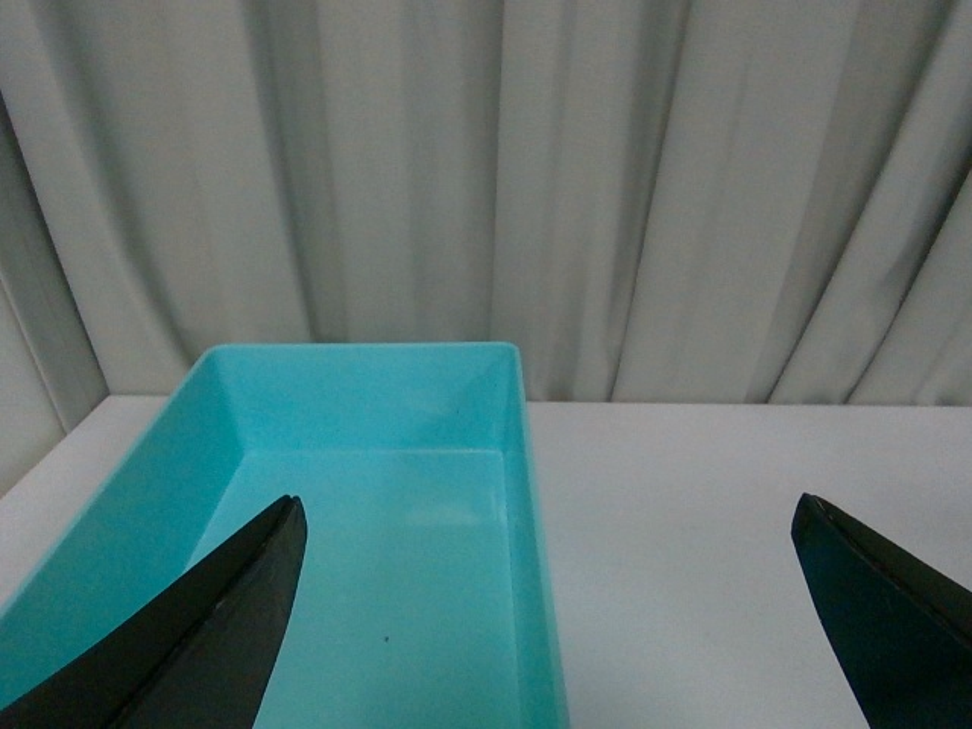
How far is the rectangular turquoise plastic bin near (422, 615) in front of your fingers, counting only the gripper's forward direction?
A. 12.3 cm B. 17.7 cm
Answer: B
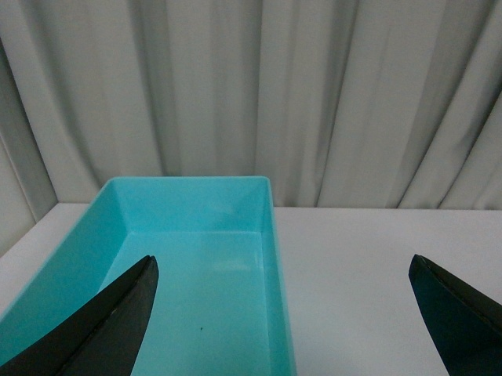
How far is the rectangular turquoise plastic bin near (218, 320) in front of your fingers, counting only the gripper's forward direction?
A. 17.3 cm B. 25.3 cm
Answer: A
